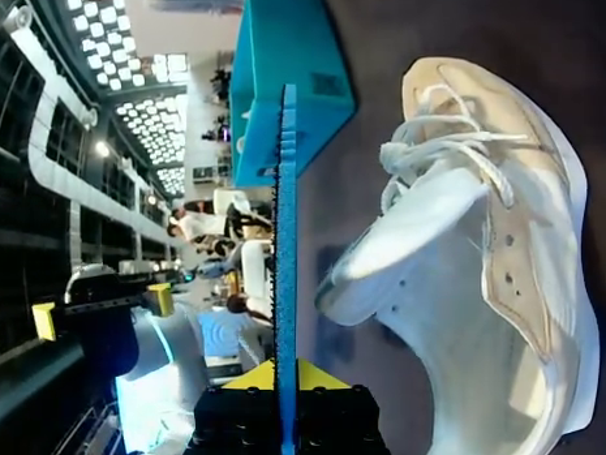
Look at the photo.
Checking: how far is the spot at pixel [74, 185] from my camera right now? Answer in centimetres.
496.9 centimetres
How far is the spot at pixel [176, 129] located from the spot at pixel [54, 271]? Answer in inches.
205.6 inches
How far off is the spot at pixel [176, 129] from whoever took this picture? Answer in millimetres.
7231 millimetres
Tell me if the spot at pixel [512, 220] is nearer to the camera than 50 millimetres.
no
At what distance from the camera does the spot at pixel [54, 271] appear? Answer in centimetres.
417.9 centimetres
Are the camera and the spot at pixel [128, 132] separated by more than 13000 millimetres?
no
